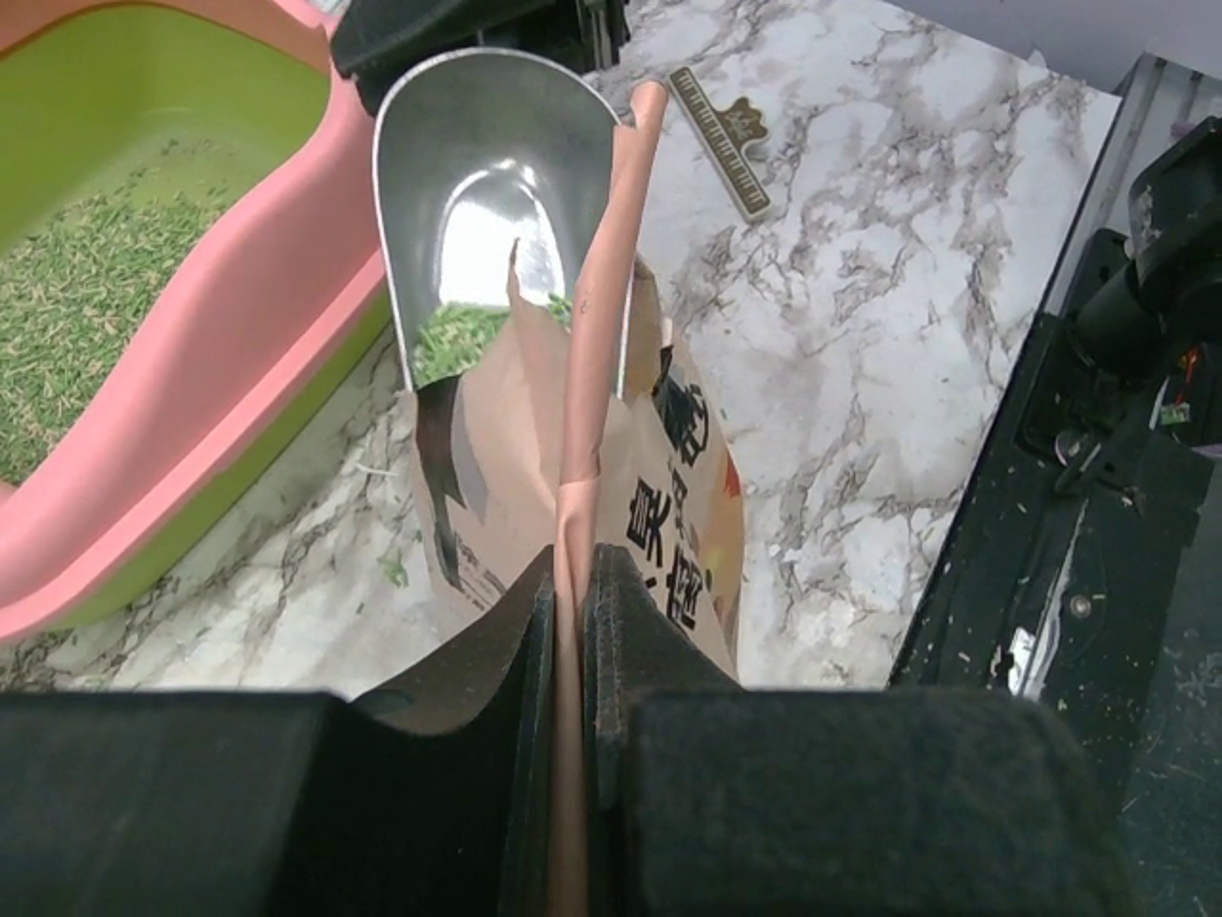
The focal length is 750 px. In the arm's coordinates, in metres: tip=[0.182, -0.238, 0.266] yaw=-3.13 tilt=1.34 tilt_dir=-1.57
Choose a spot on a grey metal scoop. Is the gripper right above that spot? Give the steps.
Grey metal scoop: at (493, 138)
Where the gripper would land: (581, 561)
Error right in the image: about -0.031 m
Error up in the image: about 0.155 m
Image right, in the arm's axes = (cos(yaw), sin(yaw)) = (cos(-3.13), sin(-3.13)) = (-1.000, -0.012)
Image up, in the arm's axes = (-sin(yaw), cos(yaw)) = (0.012, -1.000)
Move = error right * image right + error up * image up = -0.031 * (-1.000, -0.012) + 0.155 * (0.012, -1.000) = (0.033, -0.155) m
Goal = tip + move = (0.182, -0.238) + (0.033, -0.155) = (0.215, -0.393) m
Distance to move = sqrt(0.033^2 + (-0.155)^2) = 0.158 m
Lined up (within 0.02 m)? 0.158 >= 0.02, so no
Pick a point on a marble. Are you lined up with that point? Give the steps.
Marble: at (854, 323)
Where the gripper would land: (581, 561)
Error right in the image: about 0.177 m
Error up in the image: about 0.252 m
Image right, in the arm's axes = (cos(yaw), sin(yaw)) = (cos(-3.13), sin(-3.13)) = (-1.000, -0.012)
Image up, in the arm's axes = (-sin(yaw), cos(yaw)) = (0.012, -1.000)
Move = error right * image right + error up * image up = 0.177 * (-1.000, -0.012) + 0.252 * (0.012, -1.000) = (-0.174, -0.254) m
Goal = tip + move = (0.182, -0.238) + (-0.174, -0.254) = (0.008, -0.492) m
Distance to move = sqrt((-0.174)^2 + (-0.254)^2) = 0.308 m
Lined up (within 0.02 m)? 0.308 >= 0.02, so no
